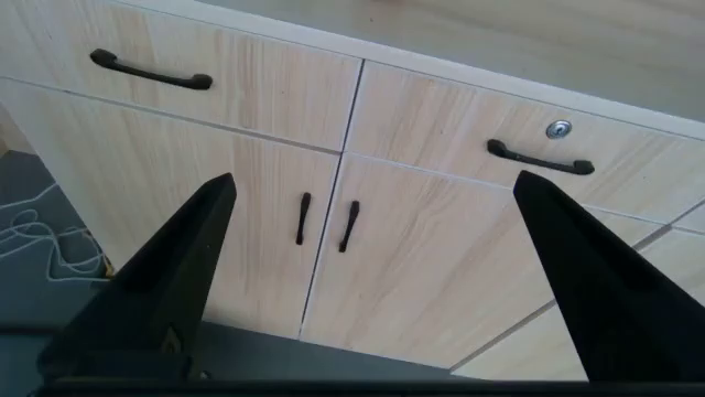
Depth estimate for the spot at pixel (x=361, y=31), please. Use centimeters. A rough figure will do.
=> Approx. 38 cm
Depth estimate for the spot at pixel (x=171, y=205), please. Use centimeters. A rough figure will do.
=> Approx. 67 cm
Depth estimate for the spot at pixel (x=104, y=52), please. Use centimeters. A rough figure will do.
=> Approx. 42 cm
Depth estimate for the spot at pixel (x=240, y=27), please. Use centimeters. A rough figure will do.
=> Approx. 38 cm
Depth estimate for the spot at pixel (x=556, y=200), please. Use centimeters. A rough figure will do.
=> Approx. 10 cm
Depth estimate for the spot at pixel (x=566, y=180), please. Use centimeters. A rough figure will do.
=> Approx. 51 cm
